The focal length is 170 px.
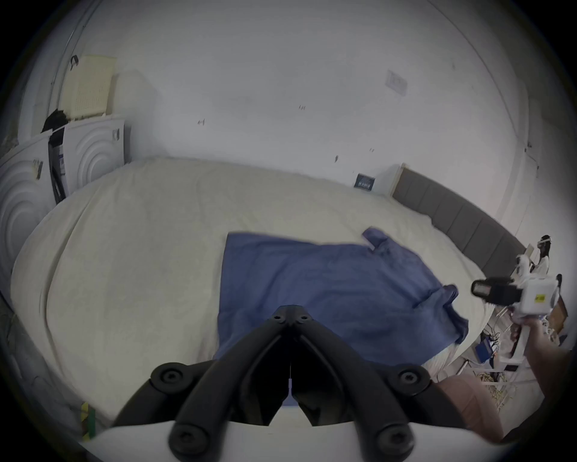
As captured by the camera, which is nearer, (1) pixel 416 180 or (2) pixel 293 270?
(2) pixel 293 270

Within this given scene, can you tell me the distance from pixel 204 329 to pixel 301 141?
3.818ft

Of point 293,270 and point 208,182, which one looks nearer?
point 293,270

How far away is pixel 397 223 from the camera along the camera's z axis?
778 millimetres

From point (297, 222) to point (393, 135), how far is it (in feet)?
4.084

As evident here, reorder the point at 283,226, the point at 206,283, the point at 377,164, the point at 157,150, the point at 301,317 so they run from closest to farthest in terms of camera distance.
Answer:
the point at 301,317, the point at 206,283, the point at 283,226, the point at 157,150, the point at 377,164

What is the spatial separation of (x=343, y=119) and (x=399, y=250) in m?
0.995

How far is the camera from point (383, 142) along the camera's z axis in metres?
1.114

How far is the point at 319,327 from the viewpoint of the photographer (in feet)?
0.258

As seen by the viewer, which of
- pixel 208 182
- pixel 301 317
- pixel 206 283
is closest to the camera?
pixel 301 317

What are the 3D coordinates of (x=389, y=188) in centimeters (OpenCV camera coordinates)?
(90.9, -39.2, 134.2)

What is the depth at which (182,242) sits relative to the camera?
33.9cm

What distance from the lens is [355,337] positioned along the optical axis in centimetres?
23.9

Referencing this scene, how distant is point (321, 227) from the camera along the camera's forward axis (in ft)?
1.783

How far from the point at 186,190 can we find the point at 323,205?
54.7 cm

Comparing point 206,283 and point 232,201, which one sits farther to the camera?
point 232,201

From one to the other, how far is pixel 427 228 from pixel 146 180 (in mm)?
1447

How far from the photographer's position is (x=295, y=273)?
1.138 feet

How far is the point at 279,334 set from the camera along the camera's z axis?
0.252 feet

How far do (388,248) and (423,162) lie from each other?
1.418 metres

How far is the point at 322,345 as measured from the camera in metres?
0.064

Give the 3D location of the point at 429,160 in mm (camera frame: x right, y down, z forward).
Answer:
(1383, -702, 1220)

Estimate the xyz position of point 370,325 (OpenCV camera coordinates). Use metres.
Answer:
(0.148, 0.170, 0.257)
